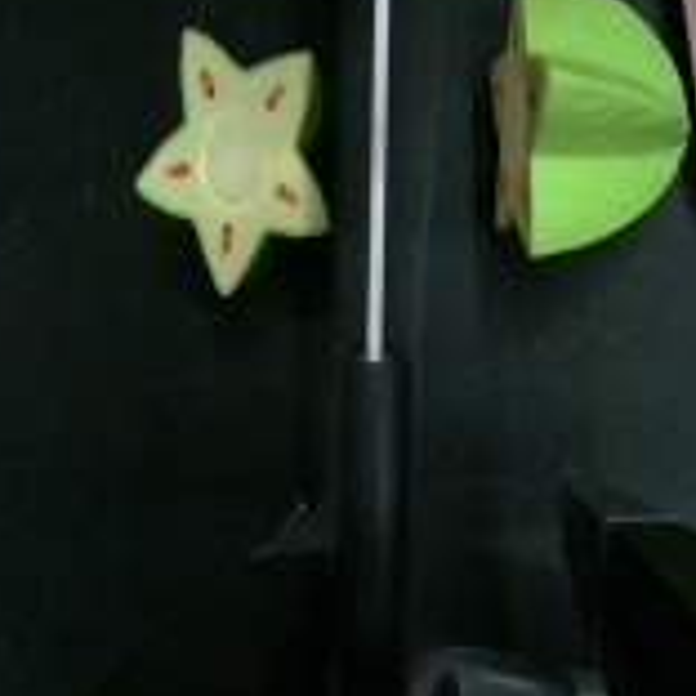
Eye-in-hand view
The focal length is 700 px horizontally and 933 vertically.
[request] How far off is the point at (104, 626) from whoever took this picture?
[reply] 8.5 in
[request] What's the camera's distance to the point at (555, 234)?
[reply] 6.2 in
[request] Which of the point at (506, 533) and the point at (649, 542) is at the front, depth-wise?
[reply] the point at (649, 542)
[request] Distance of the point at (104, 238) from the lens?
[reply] 8.6 in
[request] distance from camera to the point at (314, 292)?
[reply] 8.0 in
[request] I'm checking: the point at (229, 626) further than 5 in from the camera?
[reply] no
